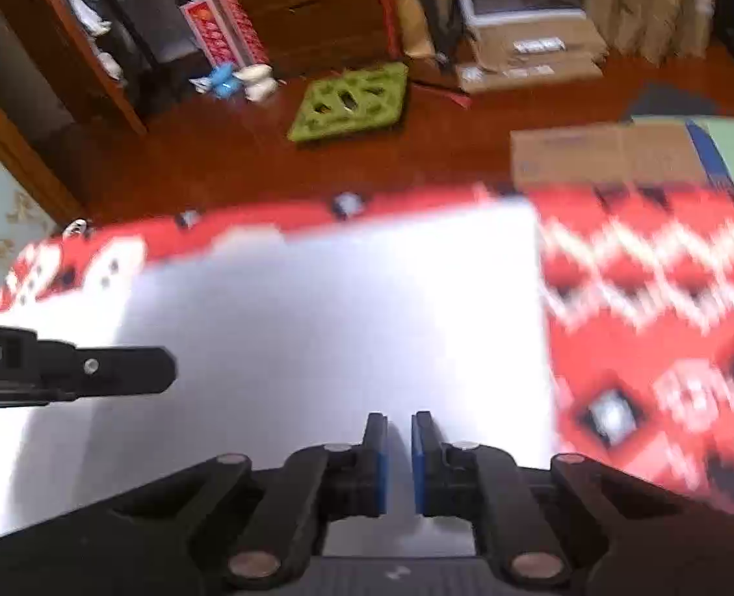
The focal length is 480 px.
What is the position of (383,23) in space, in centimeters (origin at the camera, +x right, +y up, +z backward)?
(3.9, 85.5, -133.3)

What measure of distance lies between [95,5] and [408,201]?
1.742 metres

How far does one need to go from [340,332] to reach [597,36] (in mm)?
1394

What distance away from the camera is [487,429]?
0.564 feet

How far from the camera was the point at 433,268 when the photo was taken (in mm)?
210

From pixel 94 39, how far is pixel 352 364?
73.18 inches

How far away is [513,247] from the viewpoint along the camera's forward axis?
21.1 cm

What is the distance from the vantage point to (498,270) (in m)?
0.207

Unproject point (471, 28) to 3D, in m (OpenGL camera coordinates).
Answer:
(0.322, 0.874, -1.360)

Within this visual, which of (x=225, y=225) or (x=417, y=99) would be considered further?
(x=417, y=99)

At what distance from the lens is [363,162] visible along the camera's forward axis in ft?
3.781

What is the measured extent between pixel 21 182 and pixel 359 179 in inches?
45.89

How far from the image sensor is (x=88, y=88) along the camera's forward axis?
2.037 metres

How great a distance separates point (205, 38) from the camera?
5.265 ft

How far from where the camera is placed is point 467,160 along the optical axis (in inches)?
40.97

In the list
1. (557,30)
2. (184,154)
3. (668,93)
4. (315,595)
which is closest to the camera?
(315,595)

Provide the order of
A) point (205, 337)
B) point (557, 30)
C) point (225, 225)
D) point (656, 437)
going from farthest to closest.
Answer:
point (557, 30) > point (225, 225) > point (205, 337) > point (656, 437)

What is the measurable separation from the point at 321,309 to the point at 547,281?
0.364 ft

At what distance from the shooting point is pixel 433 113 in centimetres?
118.4

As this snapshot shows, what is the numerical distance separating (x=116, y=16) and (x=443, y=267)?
6.301ft

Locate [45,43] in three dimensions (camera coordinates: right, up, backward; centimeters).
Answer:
(-174.8, 136.4, -189.4)

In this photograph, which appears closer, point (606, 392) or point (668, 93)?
point (606, 392)

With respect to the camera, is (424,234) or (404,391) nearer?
(404,391)
